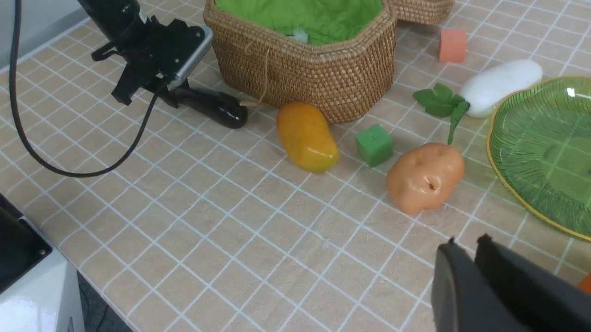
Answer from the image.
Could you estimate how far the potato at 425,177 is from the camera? 45.2 centimetres
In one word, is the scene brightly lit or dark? Bright
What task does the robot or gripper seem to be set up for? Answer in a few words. Picking up and sorting objects
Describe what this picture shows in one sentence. A tiled surface holds toy-like vegetables, small colored blocks, a woven basket with a green lining and a green plate, with dark gripper parts visible at the edges.
